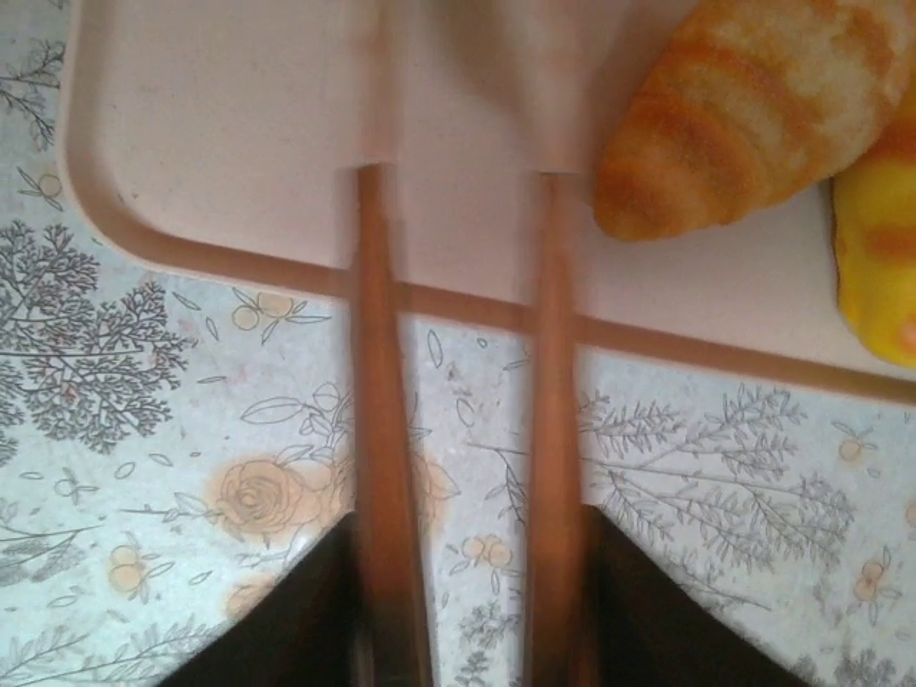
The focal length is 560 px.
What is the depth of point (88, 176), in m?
0.171
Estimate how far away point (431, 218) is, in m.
0.183
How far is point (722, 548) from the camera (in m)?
0.211
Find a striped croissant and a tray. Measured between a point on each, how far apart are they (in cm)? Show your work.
Striped croissant: pixel (765, 96), depth ~ 15.1 cm
Tray: pixel (205, 108), depth ~ 17.2 cm
Difference in the image plane ~ 16.3 cm
Depth difference = 17.2 - 15.1 = 2.1 cm
Total distance = sqrt(difference in the image plane**2 + depth difference**2) = sqrt(16.3**2 + 2.1**2) = 16.4 cm
